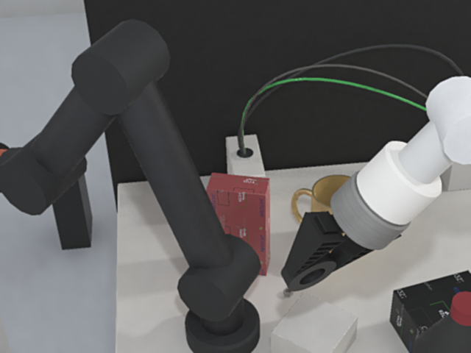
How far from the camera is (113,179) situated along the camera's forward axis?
1472 millimetres

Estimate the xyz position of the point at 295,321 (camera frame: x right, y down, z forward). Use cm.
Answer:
(8.2, 19.8, 114.8)

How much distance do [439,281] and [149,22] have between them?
1.886 ft

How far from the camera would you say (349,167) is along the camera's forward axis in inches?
58.47

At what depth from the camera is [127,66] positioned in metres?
0.937

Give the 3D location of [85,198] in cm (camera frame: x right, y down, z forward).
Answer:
(-46.5, 6.9, 261.1)

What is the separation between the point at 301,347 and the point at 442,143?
43.8 cm

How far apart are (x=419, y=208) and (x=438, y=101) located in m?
0.109

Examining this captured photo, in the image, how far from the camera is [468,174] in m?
1.407

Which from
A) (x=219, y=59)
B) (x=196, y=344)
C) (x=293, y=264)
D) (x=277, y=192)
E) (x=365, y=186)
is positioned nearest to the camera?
(x=365, y=186)

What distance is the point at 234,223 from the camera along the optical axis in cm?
122.8

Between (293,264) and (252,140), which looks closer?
(293,264)

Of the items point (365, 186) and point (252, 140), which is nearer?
point (365, 186)

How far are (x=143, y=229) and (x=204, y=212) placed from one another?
0.345m

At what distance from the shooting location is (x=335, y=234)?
0.857m

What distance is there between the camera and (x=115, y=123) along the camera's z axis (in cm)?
139.9

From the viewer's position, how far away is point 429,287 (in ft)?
3.828

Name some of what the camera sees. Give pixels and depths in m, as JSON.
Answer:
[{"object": "box", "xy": [243, 210], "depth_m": 1.208}]
